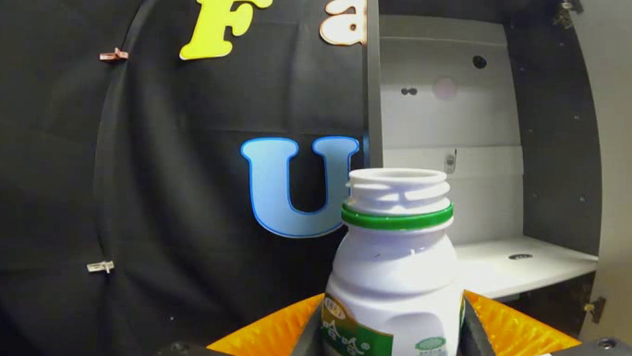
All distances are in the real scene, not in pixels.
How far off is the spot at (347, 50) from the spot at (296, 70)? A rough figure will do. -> approximately 18 centimetres
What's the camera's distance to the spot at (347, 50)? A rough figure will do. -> approximately 83 centimetres
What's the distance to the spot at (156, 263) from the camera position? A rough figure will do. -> approximately 80 centimetres
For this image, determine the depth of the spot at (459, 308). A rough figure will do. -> approximately 9 centimetres
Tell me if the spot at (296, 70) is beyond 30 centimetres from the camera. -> yes
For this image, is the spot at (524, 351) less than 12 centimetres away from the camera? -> yes
